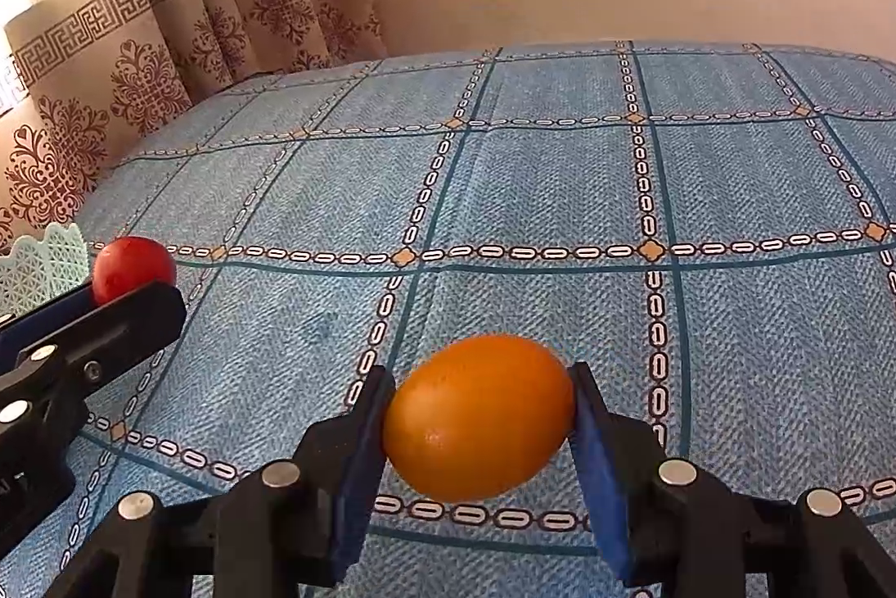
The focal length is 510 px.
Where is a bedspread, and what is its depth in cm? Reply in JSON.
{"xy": [790, 260], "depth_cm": 20.9}
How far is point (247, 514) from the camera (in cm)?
6.5
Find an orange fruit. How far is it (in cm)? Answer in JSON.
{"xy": [481, 416], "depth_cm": 9.5}
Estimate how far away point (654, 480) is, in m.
0.08
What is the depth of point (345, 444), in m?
0.09
